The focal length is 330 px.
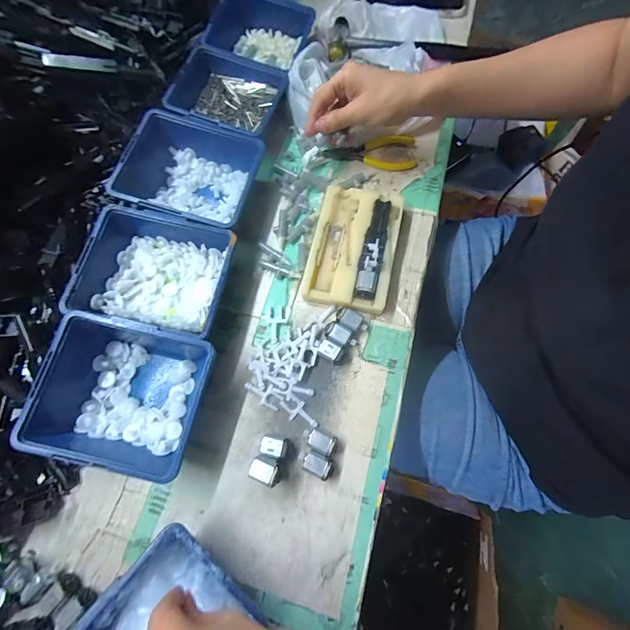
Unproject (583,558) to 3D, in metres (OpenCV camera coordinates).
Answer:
(0.692, 0.627, 0.847)

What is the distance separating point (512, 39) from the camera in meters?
1.516

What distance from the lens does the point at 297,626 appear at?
272mm

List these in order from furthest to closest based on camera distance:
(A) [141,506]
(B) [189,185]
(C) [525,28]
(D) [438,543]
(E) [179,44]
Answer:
(C) [525,28] → (D) [438,543] → (E) [179,44] → (B) [189,185] → (A) [141,506]

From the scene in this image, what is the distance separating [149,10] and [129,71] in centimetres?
10.2

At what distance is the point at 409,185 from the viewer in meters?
0.402

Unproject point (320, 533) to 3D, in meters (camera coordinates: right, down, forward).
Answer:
(0.005, 0.194, 0.291)

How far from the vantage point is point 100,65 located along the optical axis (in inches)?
16.30

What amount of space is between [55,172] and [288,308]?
0.322 m

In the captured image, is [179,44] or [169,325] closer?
[169,325]

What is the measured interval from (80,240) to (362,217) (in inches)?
12.81

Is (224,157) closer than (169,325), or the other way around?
(169,325)

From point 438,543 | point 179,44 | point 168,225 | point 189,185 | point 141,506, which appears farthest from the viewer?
point 438,543

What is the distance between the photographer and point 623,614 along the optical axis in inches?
29.10

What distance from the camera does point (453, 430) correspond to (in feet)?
1.165

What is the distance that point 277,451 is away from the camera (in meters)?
0.302

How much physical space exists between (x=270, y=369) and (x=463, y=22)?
0.572 meters

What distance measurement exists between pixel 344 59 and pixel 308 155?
0.183m

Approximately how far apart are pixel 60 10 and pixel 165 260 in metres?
0.371

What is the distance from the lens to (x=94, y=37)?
41.0cm

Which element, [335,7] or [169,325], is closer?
[169,325]

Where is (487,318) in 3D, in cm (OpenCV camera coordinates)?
(18.9, 0.3, 36.0)

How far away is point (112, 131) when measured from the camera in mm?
415
